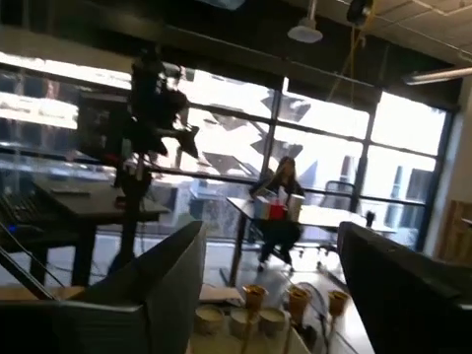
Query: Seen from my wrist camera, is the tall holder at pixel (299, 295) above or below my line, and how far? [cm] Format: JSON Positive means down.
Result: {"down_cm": 25.6}
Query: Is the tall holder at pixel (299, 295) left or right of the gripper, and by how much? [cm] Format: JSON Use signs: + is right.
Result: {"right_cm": 6.1}
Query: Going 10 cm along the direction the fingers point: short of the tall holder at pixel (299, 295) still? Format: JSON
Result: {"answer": true}
